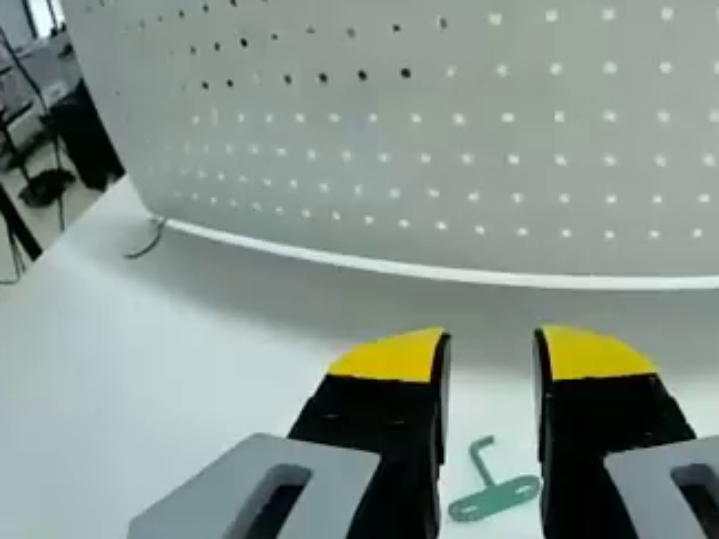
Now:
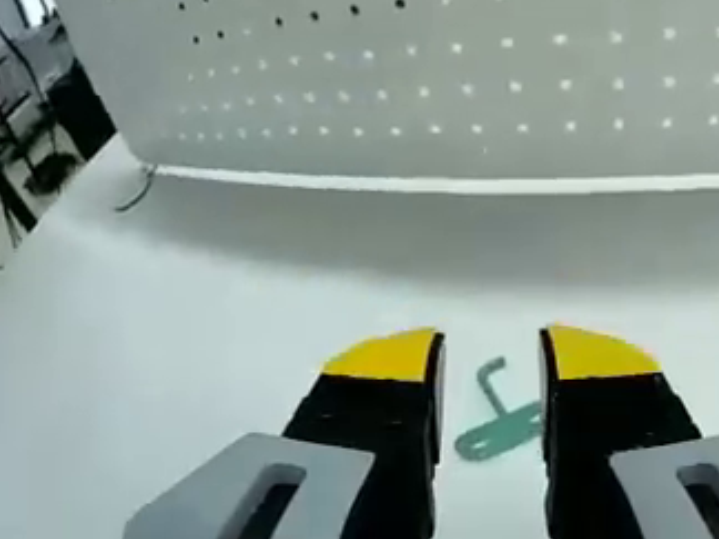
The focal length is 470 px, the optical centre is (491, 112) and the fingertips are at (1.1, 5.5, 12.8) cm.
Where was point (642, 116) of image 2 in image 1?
[633, 192]
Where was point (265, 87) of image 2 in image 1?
[269, 139]
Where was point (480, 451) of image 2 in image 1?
[470, 514]
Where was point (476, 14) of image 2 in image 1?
[479, 87]
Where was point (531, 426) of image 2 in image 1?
[516, 496]
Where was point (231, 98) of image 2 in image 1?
[236, 145]
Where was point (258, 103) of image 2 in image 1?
[262, 153]
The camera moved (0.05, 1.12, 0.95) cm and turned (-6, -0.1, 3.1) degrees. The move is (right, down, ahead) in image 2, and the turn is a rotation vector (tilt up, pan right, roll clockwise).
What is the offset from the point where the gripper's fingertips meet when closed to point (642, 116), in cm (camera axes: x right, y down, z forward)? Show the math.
In image 1: (633, 192)
Lens distortion: too large to triangulate
Depth ~ 23.6 cm
Right of the camera ~ 7.9 cm
Down from the camera ~ 0.2 cm
From the fingertips = (right, down, depth) - fingertips = (7.9, 0.2, 23.6) - (1.1, 5.5, 12.8) = (6.8, -5.3, 10.8) cm
Would the fingertips close on that exact spot? no
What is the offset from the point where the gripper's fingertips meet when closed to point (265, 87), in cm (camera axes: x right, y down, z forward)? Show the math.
In image 1: (269, 139)
Lens distortion: too large to triangulate
Depth ~ 27.5 cm
Right of the camera ~ -14.4 cm
Down from the camera ~ -1.6 cm
From the fingertips = (right, down, depth) - fingertips = (-14.4, -1.6, 27.5) - (1.1, 5.5, 12.8) = (-15.5, -7.1, 14.7) cm
Would the fingertips close on that exact spot? no
